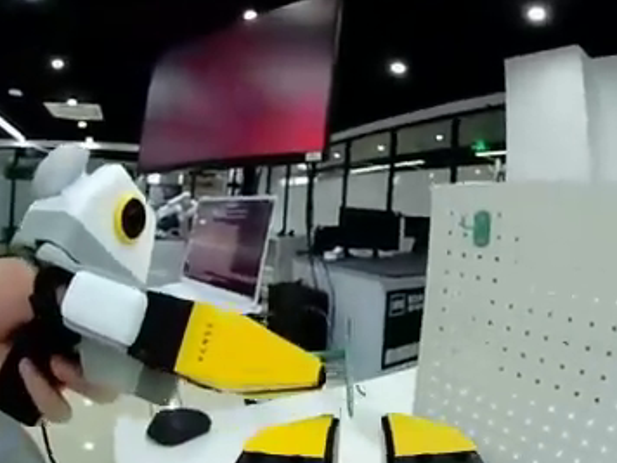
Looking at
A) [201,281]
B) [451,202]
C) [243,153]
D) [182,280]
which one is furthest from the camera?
[182,280]

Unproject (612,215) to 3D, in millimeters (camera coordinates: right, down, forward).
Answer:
(285, -18, 258)

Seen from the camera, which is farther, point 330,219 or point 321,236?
point 330,219

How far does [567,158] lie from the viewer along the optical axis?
2083 mm

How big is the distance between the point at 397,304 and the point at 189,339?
236.2cm

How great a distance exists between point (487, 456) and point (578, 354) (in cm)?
19.1

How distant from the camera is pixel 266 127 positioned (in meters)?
0.691

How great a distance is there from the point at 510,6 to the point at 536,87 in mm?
725

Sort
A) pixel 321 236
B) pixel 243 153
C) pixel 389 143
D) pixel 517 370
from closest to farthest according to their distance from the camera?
pixel 517 370
pixel 243 153
pixel 321 236
pixel 389 143

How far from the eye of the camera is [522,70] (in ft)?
7.876

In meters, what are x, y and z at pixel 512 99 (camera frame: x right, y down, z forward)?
(1.611, -1.098, 2.499)

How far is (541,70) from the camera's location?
2.241 m

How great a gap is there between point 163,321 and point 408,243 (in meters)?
4.029

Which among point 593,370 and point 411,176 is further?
point 411,176

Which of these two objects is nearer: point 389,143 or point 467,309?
point 467,309

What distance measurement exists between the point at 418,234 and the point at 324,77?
140.59 inches

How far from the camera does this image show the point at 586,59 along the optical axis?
6.548 feet

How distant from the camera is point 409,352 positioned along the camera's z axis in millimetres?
2422

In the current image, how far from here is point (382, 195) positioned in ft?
16.208

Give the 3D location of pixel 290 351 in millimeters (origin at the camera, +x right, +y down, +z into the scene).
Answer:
(-7, 40, 119)

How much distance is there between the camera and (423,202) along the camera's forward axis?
4.277 meters

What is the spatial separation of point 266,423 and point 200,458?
13.3 cm

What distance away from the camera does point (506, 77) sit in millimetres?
2537
